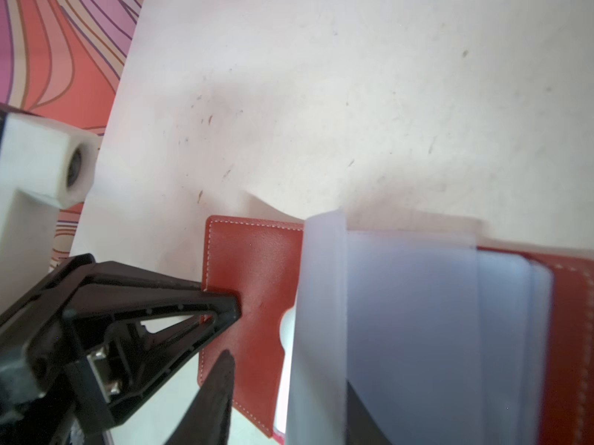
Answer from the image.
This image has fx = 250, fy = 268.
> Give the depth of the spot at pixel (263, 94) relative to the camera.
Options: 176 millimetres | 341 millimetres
176 millimetres
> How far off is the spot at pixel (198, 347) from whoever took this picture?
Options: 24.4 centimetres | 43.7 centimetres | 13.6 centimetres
13.6 centimetres
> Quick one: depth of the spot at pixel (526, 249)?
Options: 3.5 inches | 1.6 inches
3.5 inches
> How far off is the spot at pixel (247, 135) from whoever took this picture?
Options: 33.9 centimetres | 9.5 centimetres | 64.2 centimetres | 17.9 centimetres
17.9 centimetres
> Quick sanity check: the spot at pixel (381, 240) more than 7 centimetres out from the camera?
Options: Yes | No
Yes
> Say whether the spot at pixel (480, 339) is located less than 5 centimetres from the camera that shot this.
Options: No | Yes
No
